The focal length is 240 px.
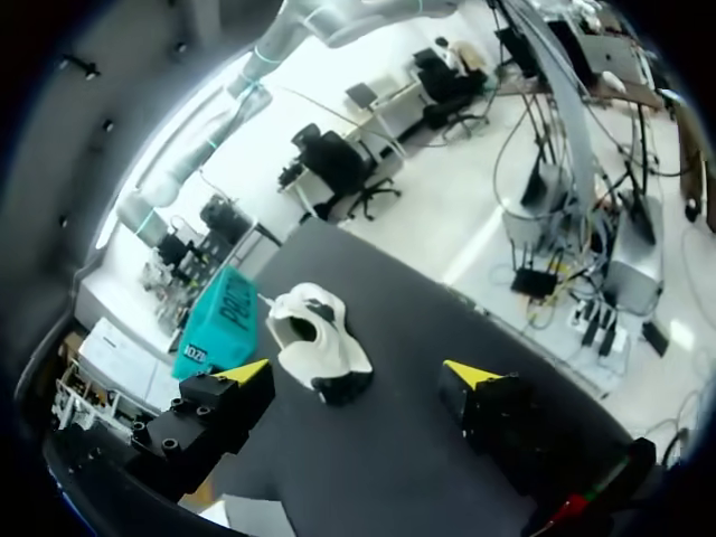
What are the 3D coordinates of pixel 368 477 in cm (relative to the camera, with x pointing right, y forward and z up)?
(1.0, 20.4, -23.8)

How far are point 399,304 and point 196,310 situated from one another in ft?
3.00

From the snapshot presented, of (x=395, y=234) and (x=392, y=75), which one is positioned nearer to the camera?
(x=395, y=234)

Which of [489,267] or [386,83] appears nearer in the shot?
[489,267]

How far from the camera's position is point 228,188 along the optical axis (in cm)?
261.8

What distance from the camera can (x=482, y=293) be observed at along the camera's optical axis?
39.29 inches

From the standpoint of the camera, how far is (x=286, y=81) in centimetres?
232.8

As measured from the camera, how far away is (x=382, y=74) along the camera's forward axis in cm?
275.3

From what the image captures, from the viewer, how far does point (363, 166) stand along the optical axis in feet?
6.76

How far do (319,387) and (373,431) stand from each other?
0.298ft

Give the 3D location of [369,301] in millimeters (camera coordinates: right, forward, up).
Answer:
(17, 410, -45)

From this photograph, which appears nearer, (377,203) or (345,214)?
(377,203)

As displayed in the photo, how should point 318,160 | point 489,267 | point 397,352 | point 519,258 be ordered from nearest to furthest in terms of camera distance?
point 397,352 < point 519,258 < point 489,267 < point 318,160

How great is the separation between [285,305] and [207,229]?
296.6cm

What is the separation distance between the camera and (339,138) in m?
1.81

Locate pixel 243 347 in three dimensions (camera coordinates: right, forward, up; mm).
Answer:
(-313, 559, -193)

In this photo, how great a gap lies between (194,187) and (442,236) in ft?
9.86

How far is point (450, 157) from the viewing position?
211.9 centimetres

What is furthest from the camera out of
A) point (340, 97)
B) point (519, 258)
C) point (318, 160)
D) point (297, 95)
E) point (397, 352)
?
point (340, 97)

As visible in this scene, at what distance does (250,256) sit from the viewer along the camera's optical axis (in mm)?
3116

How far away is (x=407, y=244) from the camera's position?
5.628 feet

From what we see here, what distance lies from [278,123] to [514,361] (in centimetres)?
341.2

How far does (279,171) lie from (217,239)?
1.21 metres
